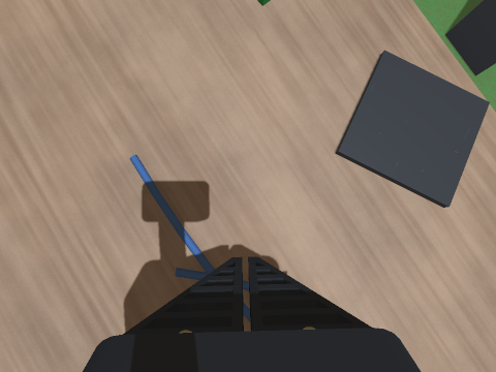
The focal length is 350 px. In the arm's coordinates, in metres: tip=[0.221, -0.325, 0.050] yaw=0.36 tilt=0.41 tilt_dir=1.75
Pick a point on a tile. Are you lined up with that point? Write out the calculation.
Tile: at (413, 129)
Where the gripper would land: (238, 262)
Offset right in the image ≈ 0.120 m
Offset up in the image ≈ 0.084 m
Image right, in the arm's axes = (cos(yaw), sin(yaw)) = (cos(0.36), sin(0.36)) = (0.936, 0.352)
Image up, in the arm's axes = (-sin(yaw), cos(yaw)) = (-0.352, 0.936)
Move = offset right × image right + offset up × image up = 0.120 × (0.936, 0.352) + 0.084 × (-0.352, 0.936) = (0.083, 0.121) m
New position = tip + move = (0.221, -0.325) + (0.083, 0.121) = (0.304, -0.204) m
Distance to move = √(0.083² + 0.121²) = 0.147 m
Lined up (within 0.02 m)? 0.147 ≥ 0.02, so no
